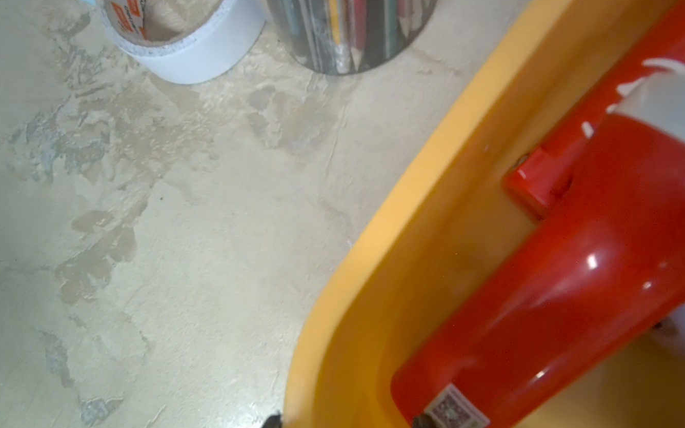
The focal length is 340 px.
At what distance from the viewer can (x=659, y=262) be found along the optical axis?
0.080 metres

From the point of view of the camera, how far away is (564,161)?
0.359 ft

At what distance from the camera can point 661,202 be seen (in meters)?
0.079

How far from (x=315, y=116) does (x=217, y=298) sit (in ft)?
0.327

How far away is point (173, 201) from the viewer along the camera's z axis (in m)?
0.192

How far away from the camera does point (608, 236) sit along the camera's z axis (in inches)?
3.33

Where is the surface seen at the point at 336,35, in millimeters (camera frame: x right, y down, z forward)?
(-2, -71, 156)

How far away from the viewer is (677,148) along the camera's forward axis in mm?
78

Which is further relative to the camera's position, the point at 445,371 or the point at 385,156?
the point at 385,156

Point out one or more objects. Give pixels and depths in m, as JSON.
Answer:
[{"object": "red flashlight", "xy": [607, 259], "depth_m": 0.084}]

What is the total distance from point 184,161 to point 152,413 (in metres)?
0.125

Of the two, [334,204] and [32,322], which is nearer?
[334,204]

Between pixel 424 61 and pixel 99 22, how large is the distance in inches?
8.07

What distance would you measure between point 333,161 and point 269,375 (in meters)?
0.101

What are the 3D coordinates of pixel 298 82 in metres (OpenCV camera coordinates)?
(-0.023, -0.063, 0.185)

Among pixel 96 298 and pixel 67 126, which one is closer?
pixel 96 298

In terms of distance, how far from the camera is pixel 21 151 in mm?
227

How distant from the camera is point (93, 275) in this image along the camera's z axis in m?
0.197
